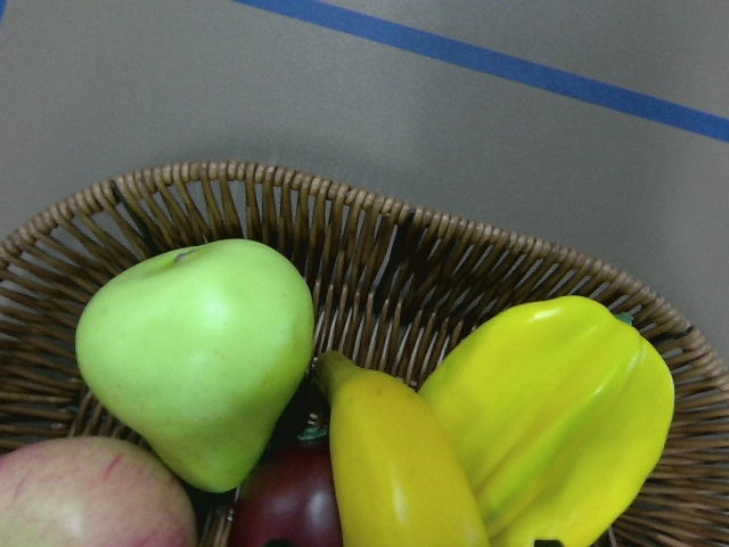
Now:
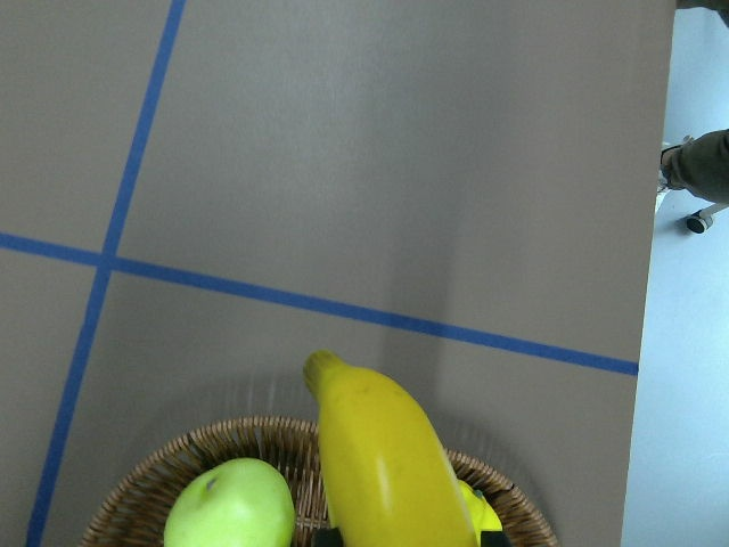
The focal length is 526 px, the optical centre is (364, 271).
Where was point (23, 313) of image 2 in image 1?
out of view
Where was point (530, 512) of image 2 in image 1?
[715, 376]
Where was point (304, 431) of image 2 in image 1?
[318, 194]
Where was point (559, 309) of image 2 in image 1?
out of view
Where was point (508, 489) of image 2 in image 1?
[681, 332]
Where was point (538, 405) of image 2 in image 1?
[718, 220]
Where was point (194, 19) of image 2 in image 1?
out of view
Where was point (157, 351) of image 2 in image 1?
[90, 74]
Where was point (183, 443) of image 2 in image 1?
[105, 198]
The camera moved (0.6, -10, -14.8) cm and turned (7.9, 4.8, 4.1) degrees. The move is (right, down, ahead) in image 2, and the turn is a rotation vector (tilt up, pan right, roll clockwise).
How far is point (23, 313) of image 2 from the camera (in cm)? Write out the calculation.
Same point in image 1: out of view, so can't triangulate
Depth by eye ≈ 36.2 cm
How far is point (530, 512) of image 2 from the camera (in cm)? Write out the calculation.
Same point in image 1: (715, 376)
Lens distortion: small
With the camera's turn undone = (715, 376) rotated by (-7.9, -4.8, -4.1) degrees = (674, 423)
Parallax in x = 674 - 530 = 144 px
Pixels from centre = 674 - 364 = 310 px
Depth = (focal length * move right - pixels from centre * move ahead) / parallax = (526 * 0.6 - 310 * (-14.8)) / 144 = (315.6 - (-4588)) / 144 = 4903.6 / 144 = 34.1 cm
